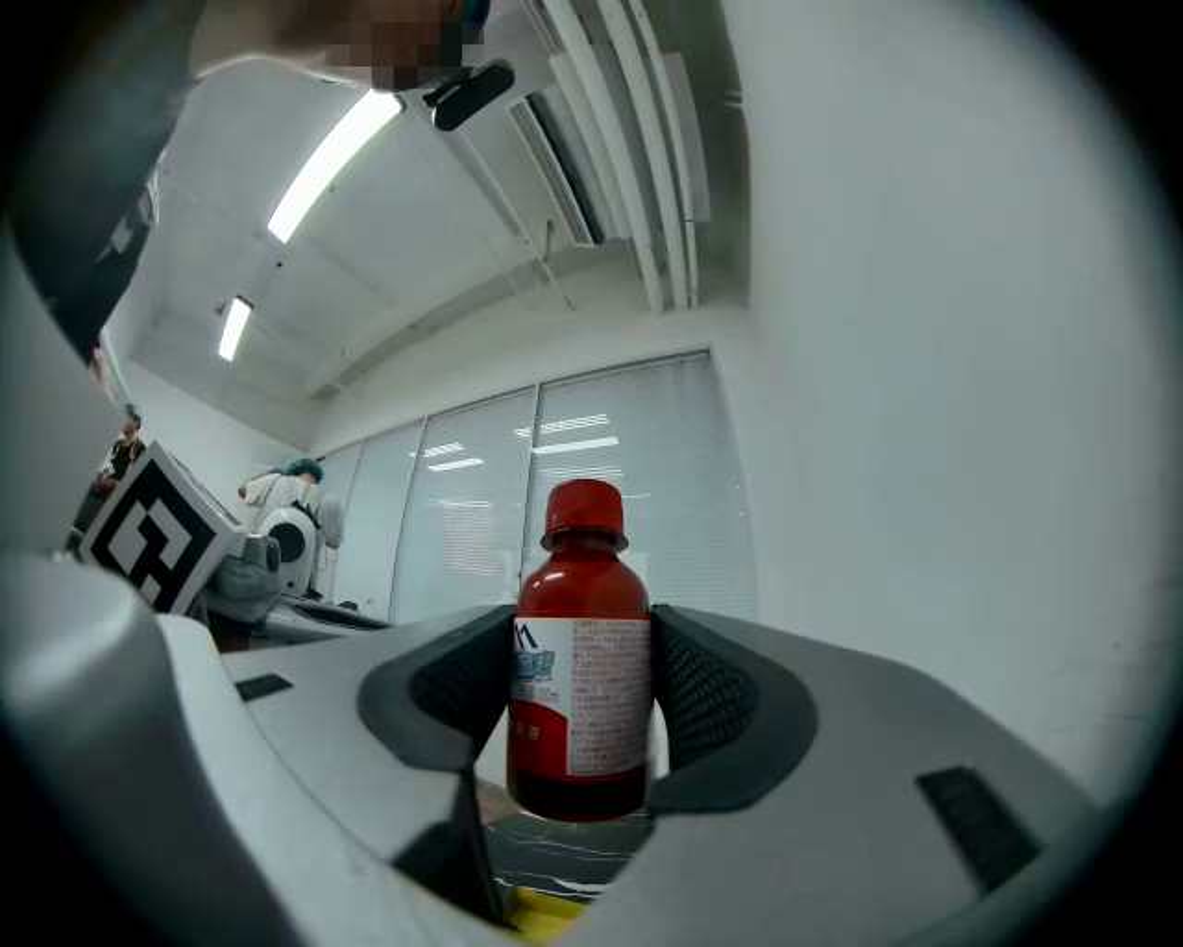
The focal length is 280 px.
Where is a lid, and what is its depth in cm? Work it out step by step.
Location: (581, 504)
Edges: (548, 515), (621, 515)
Apparent size = 621 - 548 = 73 px
Real size ≈ 2.8 cm
Depth = focal length · real size / apparent size = 280 · 2.8 / 73 = 10.7 cm
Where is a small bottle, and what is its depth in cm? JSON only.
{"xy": [581, 692], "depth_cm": 7.7}
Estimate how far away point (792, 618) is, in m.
0.869
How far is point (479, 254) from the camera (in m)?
1.838
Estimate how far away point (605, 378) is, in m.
1.639
